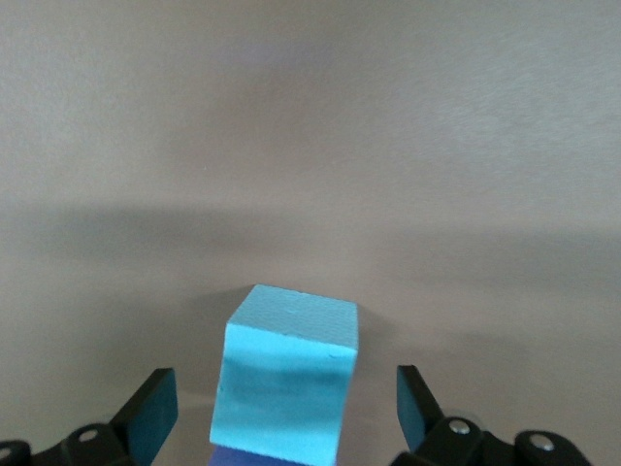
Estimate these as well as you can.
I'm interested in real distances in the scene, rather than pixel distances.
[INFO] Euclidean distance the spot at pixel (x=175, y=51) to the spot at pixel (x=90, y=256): 5.1 in
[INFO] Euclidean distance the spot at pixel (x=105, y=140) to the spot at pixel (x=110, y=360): 5.4 in
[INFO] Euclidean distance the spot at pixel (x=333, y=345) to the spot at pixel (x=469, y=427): 2.6 in
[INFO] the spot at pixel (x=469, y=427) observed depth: 4.0 in
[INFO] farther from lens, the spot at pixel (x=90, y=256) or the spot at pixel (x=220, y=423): the spot at pixel (x=90, y=256)
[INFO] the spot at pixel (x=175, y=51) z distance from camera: 7.9 in
